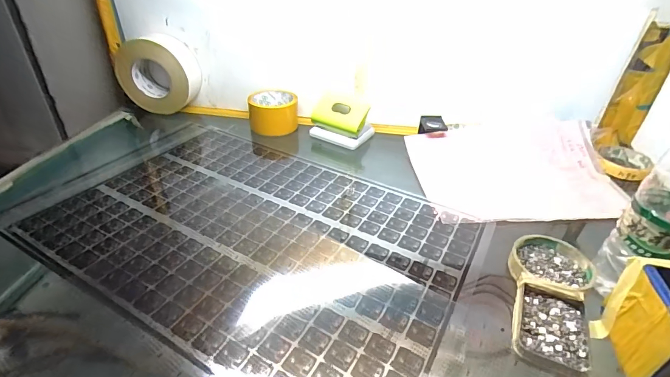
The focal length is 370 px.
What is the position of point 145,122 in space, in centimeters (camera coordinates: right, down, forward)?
(-40.8, -14.2, 80.2)

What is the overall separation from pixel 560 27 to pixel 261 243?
69.0 cm

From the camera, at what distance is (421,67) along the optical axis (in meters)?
0.81

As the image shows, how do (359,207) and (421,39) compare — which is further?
(421,39)

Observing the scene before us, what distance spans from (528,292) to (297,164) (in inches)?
14.81

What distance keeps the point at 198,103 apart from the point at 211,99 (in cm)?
2.9

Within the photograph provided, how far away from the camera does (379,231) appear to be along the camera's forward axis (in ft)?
1.58

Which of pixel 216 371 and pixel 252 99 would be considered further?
pixel 252 99

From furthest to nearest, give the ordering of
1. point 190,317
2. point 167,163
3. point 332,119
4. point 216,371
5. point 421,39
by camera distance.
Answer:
point 421,39 → point 332,119 → point 167,163 → point 190,317 → point 216,371

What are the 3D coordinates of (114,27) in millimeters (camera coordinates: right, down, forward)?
(-418, -305, 705)

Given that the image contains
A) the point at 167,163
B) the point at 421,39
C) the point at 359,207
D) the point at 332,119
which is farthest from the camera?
the point at 421,39

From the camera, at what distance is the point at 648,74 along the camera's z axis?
2.131 ft

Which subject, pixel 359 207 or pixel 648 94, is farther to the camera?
pixel 648 94

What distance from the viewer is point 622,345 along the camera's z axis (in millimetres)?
339

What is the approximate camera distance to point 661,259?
33.6 centimetres

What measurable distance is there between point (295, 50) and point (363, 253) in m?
0.52

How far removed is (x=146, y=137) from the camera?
0.81 metres

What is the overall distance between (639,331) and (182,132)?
0.72 meters

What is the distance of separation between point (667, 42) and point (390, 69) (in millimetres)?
472

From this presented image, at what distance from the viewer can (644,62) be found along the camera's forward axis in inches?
25.54

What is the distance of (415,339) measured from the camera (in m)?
0.35

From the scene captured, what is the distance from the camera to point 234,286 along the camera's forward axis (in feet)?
1.30

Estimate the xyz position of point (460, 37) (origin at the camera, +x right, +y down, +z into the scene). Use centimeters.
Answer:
(26.5, -31.8, 78.4)
